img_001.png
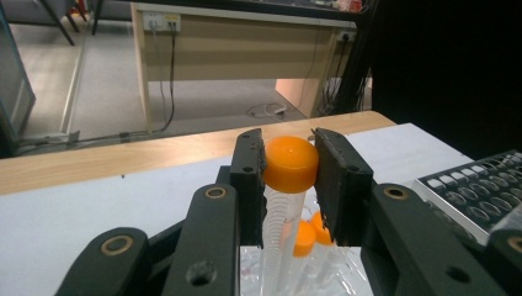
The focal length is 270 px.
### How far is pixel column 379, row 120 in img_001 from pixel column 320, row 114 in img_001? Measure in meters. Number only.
1.35

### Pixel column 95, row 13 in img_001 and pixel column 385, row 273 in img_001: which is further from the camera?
pixel column 95, row 13 in img_001

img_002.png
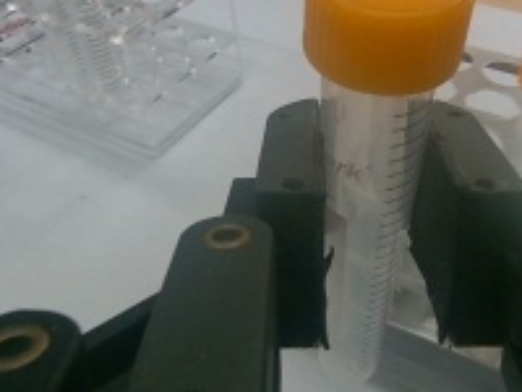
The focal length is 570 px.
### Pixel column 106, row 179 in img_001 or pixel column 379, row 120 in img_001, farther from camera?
pixel column 379, row 120 in img_001

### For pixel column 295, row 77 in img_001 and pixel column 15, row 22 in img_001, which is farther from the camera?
pixel column 15, row 22 in img_001

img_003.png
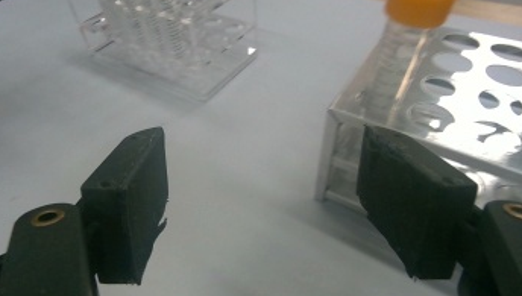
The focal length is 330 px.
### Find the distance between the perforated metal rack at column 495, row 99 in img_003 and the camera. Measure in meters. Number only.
0.15

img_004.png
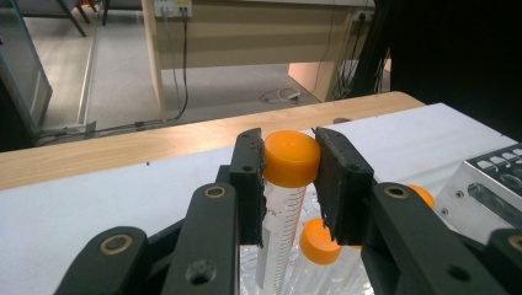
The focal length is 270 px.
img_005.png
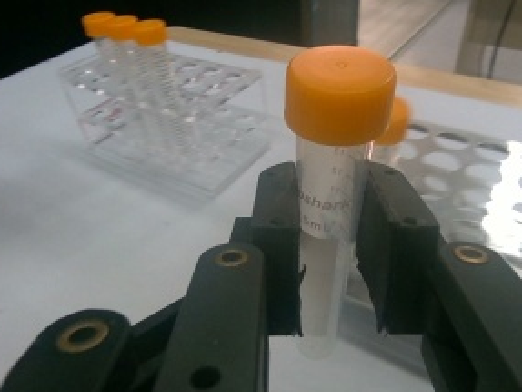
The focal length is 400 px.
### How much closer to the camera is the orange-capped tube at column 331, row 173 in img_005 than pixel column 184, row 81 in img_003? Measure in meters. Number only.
0.21

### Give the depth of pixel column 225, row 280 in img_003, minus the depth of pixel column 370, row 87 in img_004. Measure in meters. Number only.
-1.38

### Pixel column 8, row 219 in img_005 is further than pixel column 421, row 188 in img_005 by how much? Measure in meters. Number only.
0.13

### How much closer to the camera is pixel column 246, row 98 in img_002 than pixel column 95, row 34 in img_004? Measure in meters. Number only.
2.51

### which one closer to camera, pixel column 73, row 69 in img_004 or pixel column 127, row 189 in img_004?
pixel column 127, row 189 in img_004

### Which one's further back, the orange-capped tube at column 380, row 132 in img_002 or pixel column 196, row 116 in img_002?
pixel column 196, row 116 in img_002

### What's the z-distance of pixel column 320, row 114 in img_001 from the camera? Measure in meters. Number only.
1.97

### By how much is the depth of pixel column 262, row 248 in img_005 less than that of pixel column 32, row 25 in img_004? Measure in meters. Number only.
2.76

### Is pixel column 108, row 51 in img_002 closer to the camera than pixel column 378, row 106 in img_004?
yes

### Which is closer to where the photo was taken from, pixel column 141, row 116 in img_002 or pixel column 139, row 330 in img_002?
pixel column 139, row 330 in img_002

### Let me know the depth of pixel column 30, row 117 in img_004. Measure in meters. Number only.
1.21

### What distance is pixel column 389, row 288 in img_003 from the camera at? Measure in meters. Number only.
0.17

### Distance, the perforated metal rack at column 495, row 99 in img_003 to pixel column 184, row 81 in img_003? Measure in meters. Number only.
0.22

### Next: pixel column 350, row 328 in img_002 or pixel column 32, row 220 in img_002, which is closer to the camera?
pixel column 350, row 328 in img_002

